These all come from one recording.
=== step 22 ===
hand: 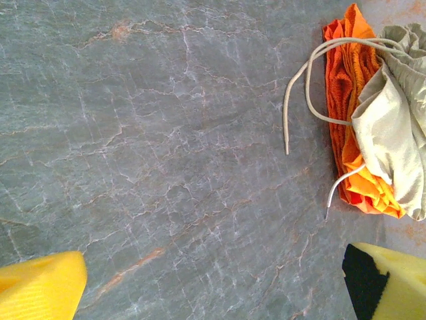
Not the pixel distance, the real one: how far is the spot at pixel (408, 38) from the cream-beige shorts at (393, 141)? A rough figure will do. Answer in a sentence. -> Measured in 3D, the distance from the spot at pixel (408, 38) to the cream-beige shorts at (393, 141) is 158 mm.
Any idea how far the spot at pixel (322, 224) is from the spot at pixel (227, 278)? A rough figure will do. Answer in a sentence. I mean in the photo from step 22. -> The direct distance between the spot at pixel (322, 224) and the spot at pixel (227, 278) works out to 191 mm.
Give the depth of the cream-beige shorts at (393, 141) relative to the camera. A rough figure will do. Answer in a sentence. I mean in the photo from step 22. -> The cream-beige shorts at (393, 141) appear at a camera distance of 335 mm.
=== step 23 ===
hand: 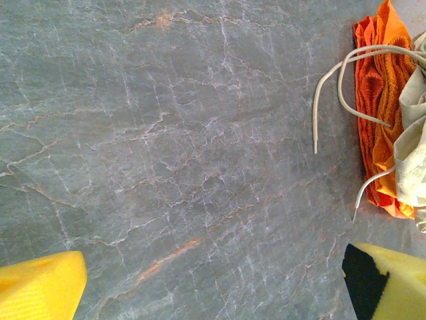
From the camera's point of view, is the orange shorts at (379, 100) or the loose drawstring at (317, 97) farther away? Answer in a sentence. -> Of the loose drawstring at (317, 97) and the orange shorts at (379, 100), the more distant from the viewpoint is the orange shorts.
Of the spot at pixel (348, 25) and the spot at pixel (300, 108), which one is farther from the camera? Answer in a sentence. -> Ranking the spot at pixel (300, 108) and the spot at pixel (348, 25) by depth, the farther comes out as the spot at pixel (348, 25).
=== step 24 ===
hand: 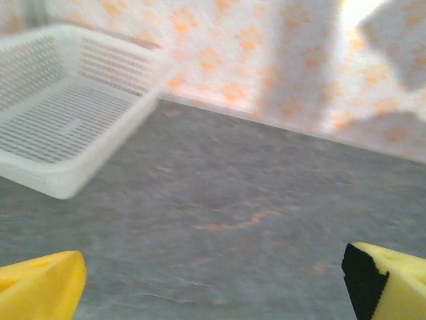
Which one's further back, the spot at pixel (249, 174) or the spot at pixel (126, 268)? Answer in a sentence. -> Of the spot at pixel (249, 174) and the spot at pixel (126, 268), the more distant from the viewpoint is the spot at pixel (249, 174).
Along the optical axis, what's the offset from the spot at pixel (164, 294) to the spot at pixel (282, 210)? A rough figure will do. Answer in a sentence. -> The depth of the spot at pixel (282, 210) minus the depth of the spot at pixel (164, 294) comes out to 134 mm.
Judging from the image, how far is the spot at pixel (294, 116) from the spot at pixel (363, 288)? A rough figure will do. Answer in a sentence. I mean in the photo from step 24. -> The straight-line distance between the spot at pixel (294, 116) and the spot at pixel (363, 288) is 603 mm.
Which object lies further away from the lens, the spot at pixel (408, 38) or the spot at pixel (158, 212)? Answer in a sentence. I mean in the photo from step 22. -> Between the spot at pixel (408, 38) and the spot at pixel (158, 212), the more distant from the lens is the spot at pixel (408, 38).
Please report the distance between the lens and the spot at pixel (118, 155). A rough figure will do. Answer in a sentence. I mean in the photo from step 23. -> The depth of the spot at pixel (118, 155) is 165 mm.
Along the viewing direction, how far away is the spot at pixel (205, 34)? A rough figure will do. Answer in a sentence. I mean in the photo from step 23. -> From where the picture was taken, the spot at pixel (205, 34) is about 220 mm away.
